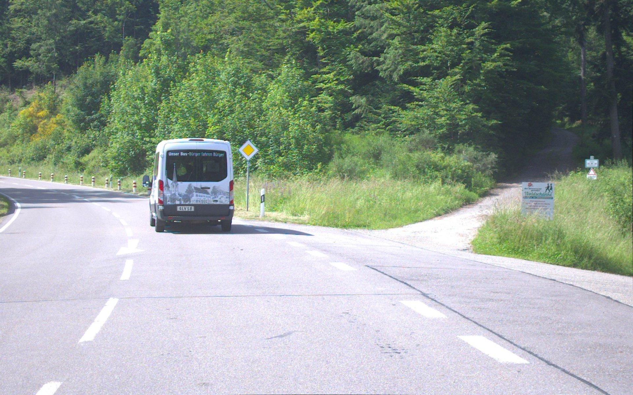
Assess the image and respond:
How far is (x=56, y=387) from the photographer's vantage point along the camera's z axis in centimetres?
822

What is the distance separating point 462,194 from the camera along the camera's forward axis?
1882 inches

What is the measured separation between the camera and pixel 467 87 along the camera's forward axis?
6331 centimetres

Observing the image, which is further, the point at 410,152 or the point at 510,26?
the point at 510,26

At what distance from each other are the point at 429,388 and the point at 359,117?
2385 inches

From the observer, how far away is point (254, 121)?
60.4m

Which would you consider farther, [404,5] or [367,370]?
[404,5]

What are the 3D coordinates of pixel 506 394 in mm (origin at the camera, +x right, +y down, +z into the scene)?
(1354, 1406, 7944)

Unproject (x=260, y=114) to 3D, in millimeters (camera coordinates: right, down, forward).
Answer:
(-2906, -4233, 61023)

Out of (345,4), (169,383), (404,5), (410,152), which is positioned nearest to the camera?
(169,383)

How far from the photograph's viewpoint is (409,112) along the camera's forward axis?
203 feet

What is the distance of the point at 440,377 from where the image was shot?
8.65 m

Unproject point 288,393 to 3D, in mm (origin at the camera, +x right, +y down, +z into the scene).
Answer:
(-182, 1403, 7951)

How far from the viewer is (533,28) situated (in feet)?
200

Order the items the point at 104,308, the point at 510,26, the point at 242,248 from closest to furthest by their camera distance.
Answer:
the point at 104,308 < the point at 242,248 < the point at 510,26

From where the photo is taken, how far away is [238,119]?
60778 mm

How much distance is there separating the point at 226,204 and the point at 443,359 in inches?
761

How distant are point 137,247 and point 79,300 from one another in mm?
9346

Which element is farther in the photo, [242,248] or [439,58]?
[439,58]

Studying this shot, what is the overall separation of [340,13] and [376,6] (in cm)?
448

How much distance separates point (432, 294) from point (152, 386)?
6920mm

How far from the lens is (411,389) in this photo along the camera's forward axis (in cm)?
807

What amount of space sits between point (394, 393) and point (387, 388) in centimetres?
27
